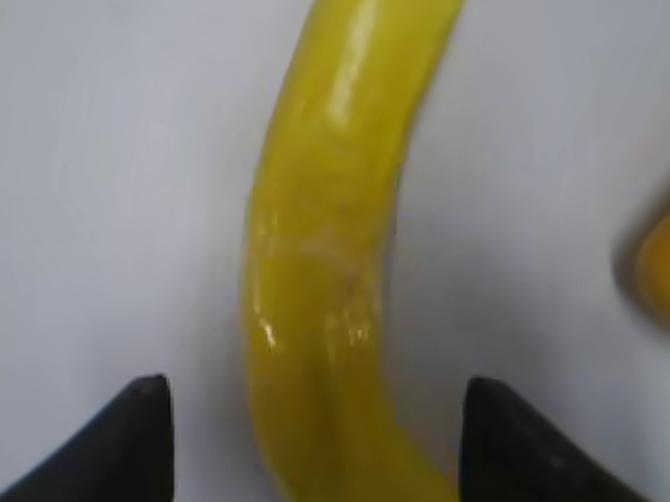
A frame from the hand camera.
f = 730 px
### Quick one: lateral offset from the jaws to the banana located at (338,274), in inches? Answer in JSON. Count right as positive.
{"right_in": 0.2}

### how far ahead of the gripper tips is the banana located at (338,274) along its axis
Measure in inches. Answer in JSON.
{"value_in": 1.9}

